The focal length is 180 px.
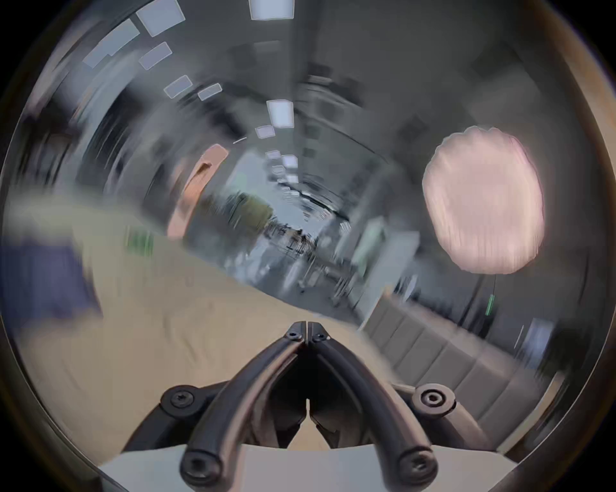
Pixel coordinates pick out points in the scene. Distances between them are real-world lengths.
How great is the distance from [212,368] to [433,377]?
778 mm

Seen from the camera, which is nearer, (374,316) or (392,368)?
(392,368)

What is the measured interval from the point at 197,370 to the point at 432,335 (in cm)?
87.8

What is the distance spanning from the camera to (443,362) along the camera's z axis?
47.2cm

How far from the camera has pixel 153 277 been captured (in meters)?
0.60

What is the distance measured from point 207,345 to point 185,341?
0.08m

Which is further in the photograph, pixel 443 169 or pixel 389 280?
pixel 389 280

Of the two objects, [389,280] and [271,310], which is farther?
[389,280]

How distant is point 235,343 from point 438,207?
4.509ft

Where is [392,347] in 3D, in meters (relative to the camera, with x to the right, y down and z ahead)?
(0.436, 0.525, 0.786)

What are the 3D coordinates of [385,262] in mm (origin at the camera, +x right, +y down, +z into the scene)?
(1536, 333, 3386)

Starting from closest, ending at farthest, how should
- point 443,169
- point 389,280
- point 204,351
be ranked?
point 204,351 < point 443,169 < point 389,280

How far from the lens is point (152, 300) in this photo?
487mm

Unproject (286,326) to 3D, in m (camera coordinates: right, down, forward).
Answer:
(-0.128, 0.472, 1.000)

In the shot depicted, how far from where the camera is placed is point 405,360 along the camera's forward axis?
655 millimetres

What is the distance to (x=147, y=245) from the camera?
727 mm

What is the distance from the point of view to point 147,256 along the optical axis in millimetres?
700

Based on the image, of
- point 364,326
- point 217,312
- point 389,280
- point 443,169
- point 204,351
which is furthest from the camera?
point 389,280

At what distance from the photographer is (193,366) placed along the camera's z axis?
367 millimetres

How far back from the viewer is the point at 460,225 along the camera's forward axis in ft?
2.86

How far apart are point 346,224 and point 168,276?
16.268ft

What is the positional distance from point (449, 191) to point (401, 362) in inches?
40.63

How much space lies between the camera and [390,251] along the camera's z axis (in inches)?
136.16
